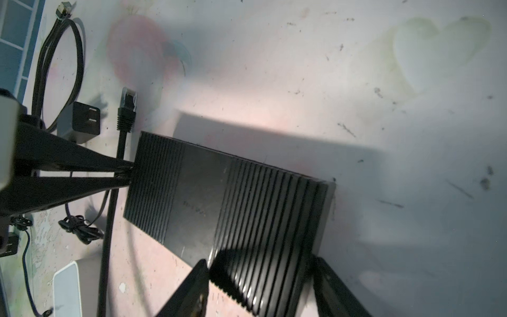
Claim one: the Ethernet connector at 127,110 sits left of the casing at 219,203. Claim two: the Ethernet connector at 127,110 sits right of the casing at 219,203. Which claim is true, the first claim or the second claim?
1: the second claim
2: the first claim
2: the first claim
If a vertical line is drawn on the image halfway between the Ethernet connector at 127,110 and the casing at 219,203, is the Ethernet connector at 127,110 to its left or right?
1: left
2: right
1: left
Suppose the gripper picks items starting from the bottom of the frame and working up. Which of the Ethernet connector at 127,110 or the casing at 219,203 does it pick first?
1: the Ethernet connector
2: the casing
2: the casing
